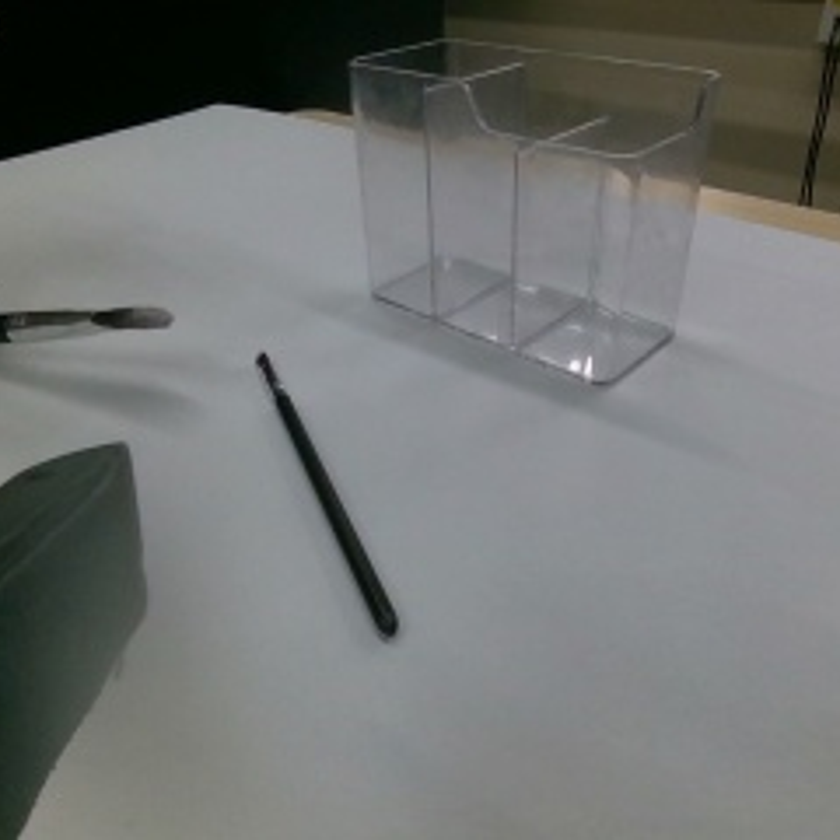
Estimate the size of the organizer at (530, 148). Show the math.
Physical size ≈ 13.2 cm
Edges: (361, 190), (691, 230)
Size in pixels = √((691 − 361)² + (230 − 190)²) = 332 px
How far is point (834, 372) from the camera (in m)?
0.286
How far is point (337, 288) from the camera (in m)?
0.357
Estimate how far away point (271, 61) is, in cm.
107.0
